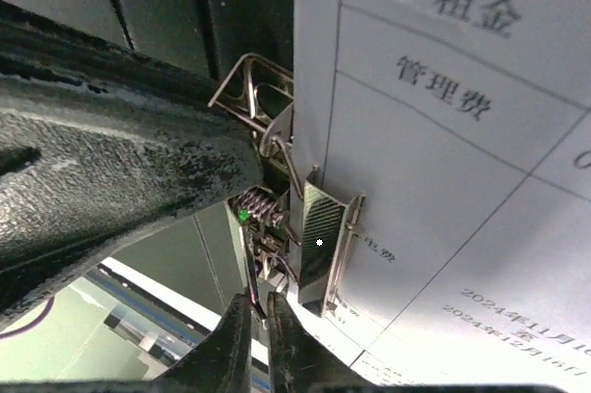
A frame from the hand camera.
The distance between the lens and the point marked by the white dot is 9.6cm.
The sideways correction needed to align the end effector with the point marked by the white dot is 1.3cm to the right.
